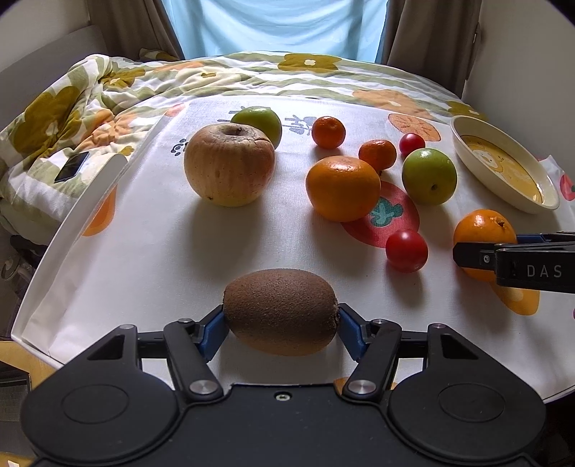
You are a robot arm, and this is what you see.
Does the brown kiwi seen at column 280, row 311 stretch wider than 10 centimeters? no
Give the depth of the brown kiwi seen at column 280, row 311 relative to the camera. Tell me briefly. 12.4 centimeters, roughly.
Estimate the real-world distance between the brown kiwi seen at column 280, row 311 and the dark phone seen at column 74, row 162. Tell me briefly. Around 80.5 centimeters, point to point.
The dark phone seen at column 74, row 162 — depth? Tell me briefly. About 57.5 centimeters.
